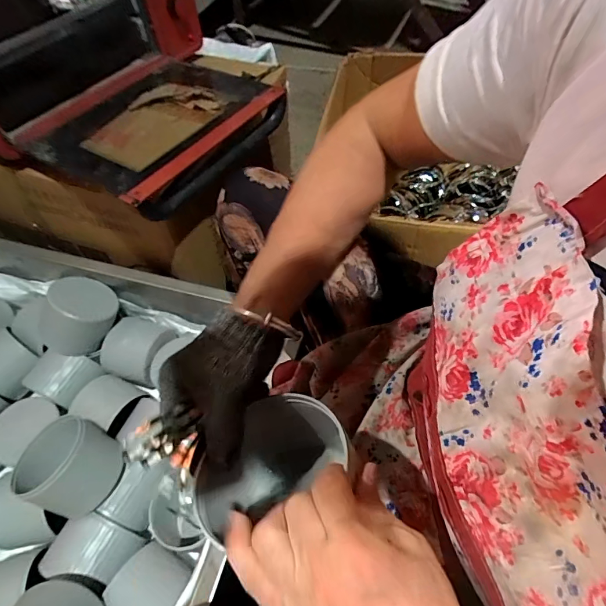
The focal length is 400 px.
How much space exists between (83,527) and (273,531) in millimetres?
428

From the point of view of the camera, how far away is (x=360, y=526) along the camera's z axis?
19.7 centimetres

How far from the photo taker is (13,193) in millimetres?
693

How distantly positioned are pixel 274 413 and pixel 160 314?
1.461ft

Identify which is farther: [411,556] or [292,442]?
[292,442]

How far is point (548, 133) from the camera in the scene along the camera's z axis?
0.185 meters

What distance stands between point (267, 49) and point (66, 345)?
93.1cm

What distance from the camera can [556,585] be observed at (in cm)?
18.5

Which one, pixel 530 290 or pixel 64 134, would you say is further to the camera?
pixel 64 134

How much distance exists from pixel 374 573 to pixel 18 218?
838 mm

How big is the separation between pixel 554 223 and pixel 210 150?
47.8cm

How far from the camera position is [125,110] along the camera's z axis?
678 mm

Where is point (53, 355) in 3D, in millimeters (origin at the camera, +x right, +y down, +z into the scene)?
(-412, 87, 666)

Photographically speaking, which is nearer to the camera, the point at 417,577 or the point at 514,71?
the point at 417,577

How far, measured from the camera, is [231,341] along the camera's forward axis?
280 millimetres

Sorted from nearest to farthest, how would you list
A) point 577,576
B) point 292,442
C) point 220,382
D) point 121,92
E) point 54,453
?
1. point 577,576
2. point 220,382
3. point 292,442
4. point 54,453
5. point 121,92

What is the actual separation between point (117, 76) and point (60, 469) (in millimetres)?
642

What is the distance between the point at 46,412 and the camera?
626 millimetres

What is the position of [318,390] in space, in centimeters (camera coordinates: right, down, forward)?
(1.6, 8.9, 41.0)

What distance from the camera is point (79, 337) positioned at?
0.678 metres

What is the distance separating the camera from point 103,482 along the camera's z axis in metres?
0.534

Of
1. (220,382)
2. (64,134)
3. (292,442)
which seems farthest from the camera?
(64,134)

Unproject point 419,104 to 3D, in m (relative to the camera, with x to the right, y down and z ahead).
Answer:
(0.079, -0.135, 0.275)
